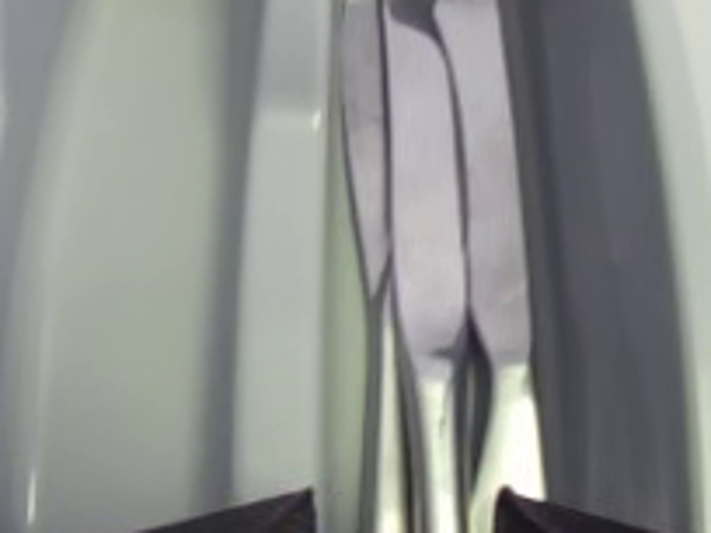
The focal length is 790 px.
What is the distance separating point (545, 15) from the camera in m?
0.171

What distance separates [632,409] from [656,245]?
28mm

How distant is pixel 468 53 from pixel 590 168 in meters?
0.050

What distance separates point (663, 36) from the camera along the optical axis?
0.132 meters

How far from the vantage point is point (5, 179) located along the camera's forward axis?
0.147 meters

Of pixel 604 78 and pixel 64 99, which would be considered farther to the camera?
pixel 64 99

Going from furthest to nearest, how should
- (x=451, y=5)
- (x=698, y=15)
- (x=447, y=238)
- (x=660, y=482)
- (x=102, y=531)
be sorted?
1. (x=698, y=15)
2. (x=451, y=5)
3. (x=447, y=238)
4. (x=102, y=531)
5. (x=660, y=482)

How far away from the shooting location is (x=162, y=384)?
0.498 ft

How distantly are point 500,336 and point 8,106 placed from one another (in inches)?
4.33

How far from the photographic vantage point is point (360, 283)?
0.529ft

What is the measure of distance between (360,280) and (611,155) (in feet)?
0.183

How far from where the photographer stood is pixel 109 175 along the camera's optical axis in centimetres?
16.7

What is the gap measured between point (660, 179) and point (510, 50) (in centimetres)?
6.9

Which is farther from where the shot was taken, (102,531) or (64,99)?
(64,99)

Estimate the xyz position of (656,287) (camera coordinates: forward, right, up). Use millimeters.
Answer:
(124, 50, -3)

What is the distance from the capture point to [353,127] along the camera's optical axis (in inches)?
6.87

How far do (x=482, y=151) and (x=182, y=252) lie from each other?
0.069m

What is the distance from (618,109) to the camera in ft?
0.458

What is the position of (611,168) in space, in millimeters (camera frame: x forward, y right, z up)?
(141, 47, 18)

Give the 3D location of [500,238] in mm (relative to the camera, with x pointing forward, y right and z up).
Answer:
(165, 30, 6)

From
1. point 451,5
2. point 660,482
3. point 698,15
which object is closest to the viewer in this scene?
point 660,482

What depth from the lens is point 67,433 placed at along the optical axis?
14.6 cm

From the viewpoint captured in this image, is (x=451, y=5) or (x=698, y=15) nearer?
(x=451, y=5)
